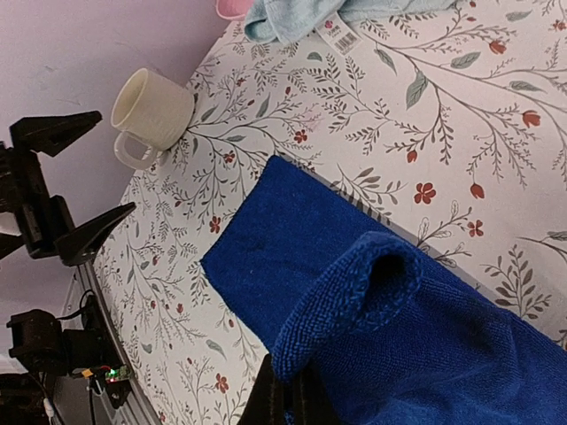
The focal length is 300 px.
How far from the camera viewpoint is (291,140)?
0.282 metres

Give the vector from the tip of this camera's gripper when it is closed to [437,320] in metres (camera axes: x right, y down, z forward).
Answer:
(0.077, 0.004, 0.041)

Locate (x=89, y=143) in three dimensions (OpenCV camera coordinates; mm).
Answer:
(-331, -112, 428)

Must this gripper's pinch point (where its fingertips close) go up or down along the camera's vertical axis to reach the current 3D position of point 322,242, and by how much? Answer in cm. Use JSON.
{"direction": "up", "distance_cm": 2.7}

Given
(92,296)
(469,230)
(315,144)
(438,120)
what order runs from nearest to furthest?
(469,230) → (438,120) → (315,144) → (92,296)

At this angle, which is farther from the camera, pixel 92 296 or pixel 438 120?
pixel 92 296

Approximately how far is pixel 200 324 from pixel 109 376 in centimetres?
21.1

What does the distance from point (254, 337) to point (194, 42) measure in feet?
1.575

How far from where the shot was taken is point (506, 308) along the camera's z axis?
5.93 inches

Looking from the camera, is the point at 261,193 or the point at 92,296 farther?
the point at 92,296

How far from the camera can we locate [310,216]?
0.246m

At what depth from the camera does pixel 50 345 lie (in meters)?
0.291

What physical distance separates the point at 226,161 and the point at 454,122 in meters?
0.233

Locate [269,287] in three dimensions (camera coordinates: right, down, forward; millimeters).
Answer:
(-13, 65, 249)

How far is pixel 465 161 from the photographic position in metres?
0.189

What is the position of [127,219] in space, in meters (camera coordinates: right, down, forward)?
(-0.248, 0.014, 0.431)

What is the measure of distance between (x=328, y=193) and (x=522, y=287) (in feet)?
0.536

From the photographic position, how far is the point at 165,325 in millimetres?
321

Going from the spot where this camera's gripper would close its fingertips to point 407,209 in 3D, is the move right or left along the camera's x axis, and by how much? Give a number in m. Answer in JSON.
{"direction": "right", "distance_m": 0.087}

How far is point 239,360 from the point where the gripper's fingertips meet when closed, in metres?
0.186

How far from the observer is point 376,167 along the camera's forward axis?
0.228 m

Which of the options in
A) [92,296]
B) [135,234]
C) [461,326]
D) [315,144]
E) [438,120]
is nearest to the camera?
[461,326]

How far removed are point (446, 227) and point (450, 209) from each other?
0.044 feet

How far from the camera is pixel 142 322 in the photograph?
0.349 m

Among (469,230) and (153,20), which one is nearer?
(469,230)

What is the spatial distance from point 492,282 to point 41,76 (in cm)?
58.7

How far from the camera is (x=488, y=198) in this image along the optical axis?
0.174 meters
